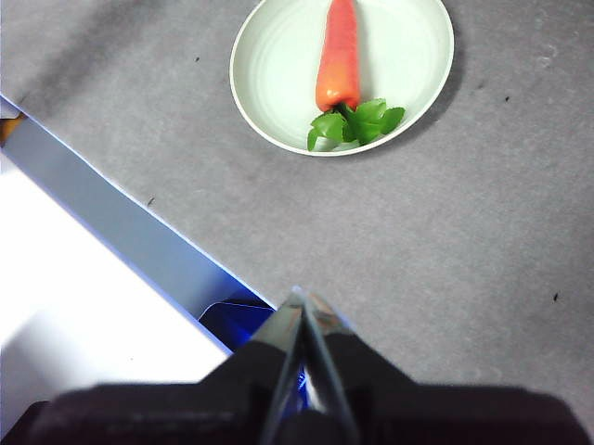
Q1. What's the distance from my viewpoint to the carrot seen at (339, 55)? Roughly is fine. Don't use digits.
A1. fourteen inches

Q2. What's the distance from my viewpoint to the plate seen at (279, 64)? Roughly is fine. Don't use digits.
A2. sixteen inches

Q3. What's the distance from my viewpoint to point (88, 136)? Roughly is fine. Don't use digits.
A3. seventeen inches

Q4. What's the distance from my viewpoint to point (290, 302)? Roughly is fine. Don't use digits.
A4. five inches

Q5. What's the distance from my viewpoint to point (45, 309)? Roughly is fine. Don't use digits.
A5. sixteen inches

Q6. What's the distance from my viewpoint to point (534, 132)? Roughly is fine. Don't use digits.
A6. fourteen inches

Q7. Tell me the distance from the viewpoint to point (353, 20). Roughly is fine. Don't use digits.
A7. fifteen inches

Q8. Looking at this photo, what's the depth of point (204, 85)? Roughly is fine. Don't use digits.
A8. seventeen inches

